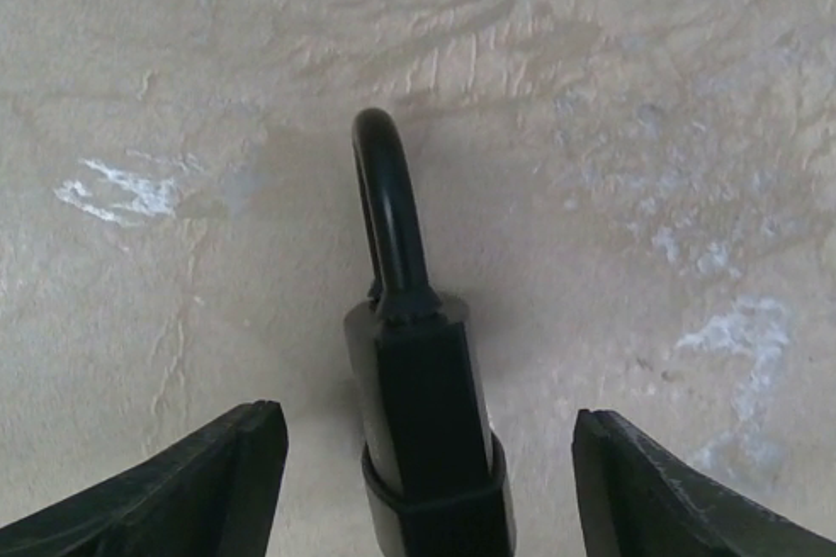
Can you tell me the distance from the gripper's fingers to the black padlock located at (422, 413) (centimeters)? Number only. 1.9
